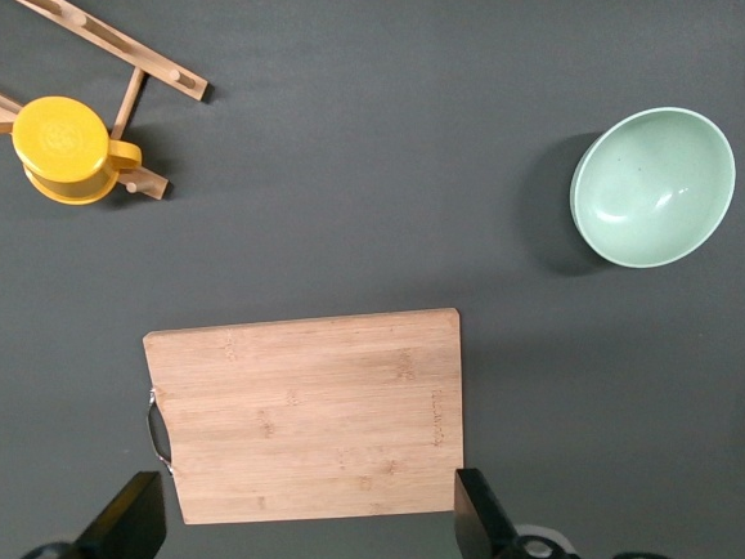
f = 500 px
**Question:** How far ahead of the fingertips, in the direction they point, is the cutting board at (314, 417)?
**Answer:** 37.5 centimetres

